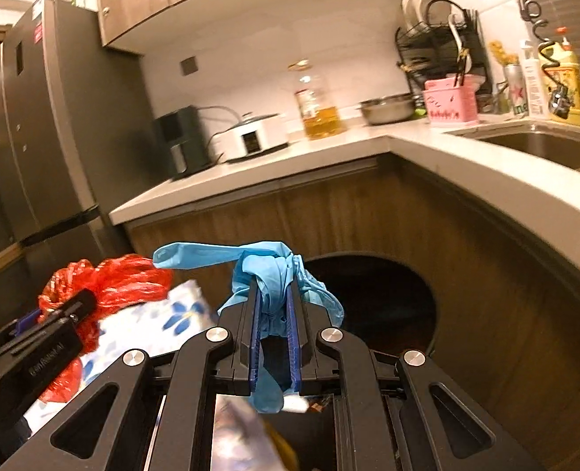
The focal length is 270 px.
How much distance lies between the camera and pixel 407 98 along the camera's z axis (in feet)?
2.998

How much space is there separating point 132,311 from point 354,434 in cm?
59.0

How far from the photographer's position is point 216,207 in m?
0.825

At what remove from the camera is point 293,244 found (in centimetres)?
86.2

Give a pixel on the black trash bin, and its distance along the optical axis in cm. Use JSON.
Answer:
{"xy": [391, 303], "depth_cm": 32.3}

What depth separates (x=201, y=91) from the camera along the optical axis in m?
1.162

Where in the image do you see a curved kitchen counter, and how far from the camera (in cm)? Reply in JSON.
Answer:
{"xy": [453, 157], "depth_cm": 33.9}

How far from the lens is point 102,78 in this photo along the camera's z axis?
0.798 metres

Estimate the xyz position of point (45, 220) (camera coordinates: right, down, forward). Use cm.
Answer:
(-96.7, -3.8, 74.0)

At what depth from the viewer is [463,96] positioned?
1.697ft

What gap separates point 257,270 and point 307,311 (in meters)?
0.034

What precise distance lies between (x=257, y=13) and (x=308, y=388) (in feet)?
4.797

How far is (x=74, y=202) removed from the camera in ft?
2.300

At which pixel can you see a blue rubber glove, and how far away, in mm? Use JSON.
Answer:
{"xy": [272, 272], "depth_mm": 123}

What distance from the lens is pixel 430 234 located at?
0.607 metres

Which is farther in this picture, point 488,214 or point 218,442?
point 488,214

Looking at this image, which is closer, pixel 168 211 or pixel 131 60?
pixel 168 211

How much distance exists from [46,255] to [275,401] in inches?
49.81

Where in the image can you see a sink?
(542, 148)

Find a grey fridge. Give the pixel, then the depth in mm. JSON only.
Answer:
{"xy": [51, 148], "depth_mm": 617}

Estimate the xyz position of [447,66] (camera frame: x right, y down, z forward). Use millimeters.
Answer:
(619, -626, 750)

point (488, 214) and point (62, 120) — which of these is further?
point (62, 120)
